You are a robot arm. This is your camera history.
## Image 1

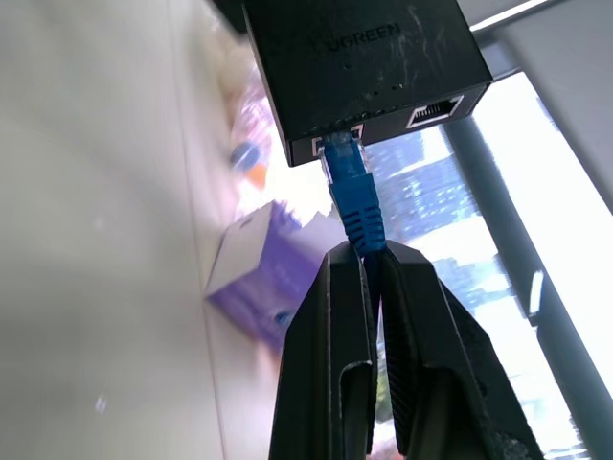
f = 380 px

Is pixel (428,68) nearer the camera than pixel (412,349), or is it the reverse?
pixel (412,349)
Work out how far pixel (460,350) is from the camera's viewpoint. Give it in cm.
6.0 cm
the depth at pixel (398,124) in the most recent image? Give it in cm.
9.8 cm
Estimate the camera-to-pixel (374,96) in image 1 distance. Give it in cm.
9.3 cm
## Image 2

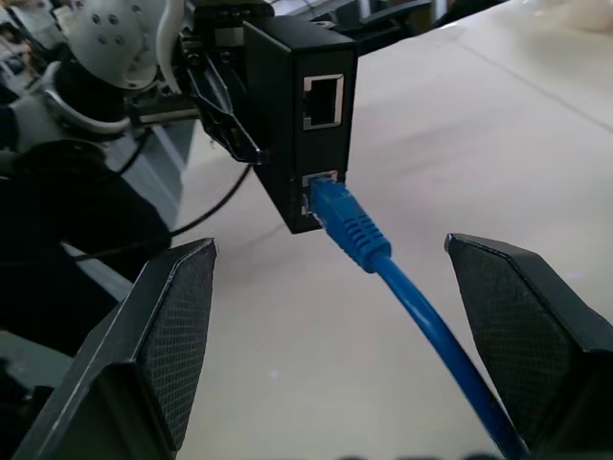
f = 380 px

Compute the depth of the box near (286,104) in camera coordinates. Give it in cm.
11.9 cm
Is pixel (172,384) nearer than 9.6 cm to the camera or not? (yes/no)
yes
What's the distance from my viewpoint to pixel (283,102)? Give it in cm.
12.1 cm
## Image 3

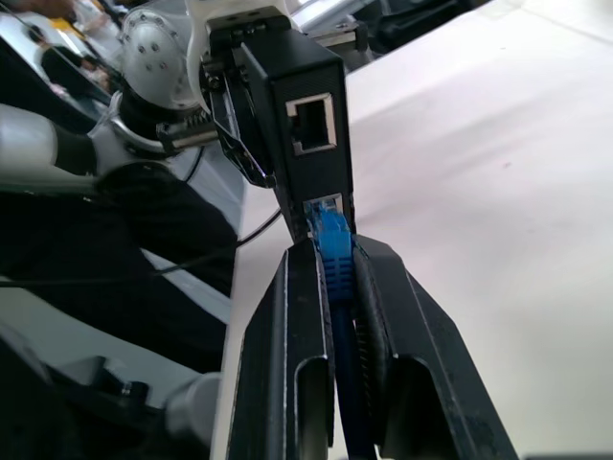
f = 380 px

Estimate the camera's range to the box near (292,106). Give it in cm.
9.9 cm
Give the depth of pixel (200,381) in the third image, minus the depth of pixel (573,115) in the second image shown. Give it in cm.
9.3 cm
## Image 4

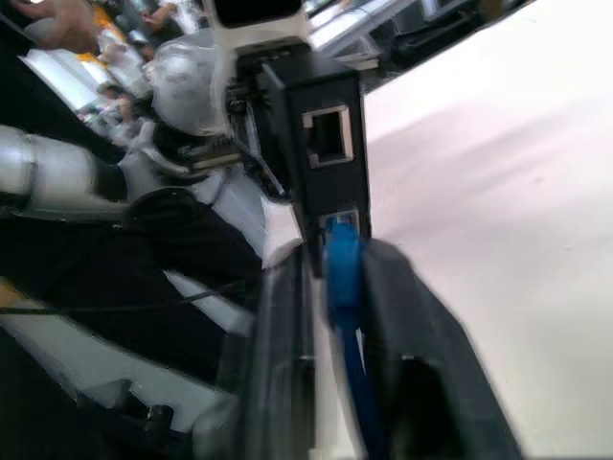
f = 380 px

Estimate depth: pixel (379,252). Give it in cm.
8.5 cm
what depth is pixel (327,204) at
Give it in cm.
11.5 cm
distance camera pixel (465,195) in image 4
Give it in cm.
30.6 cm
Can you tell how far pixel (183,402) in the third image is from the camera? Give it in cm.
39.2 cm
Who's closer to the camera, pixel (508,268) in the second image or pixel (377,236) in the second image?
pixel (508,268) in the second image
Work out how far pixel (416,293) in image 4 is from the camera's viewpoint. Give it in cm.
7.2 cm
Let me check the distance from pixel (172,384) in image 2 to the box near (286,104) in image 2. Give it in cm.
8.7 cm
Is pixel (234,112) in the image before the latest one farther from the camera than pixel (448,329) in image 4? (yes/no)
yes
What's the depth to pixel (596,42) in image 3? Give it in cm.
33.0 cm
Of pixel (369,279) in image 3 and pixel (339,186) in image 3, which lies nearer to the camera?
pixel (369,279) in image 3
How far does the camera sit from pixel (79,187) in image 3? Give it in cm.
31.2 cm
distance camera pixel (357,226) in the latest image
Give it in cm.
12.0 cm
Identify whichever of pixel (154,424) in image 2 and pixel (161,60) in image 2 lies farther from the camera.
pixel (161,60) in image 2
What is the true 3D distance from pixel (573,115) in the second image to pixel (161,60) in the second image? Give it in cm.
33.3 cm
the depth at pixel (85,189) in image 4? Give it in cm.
31.7 cm
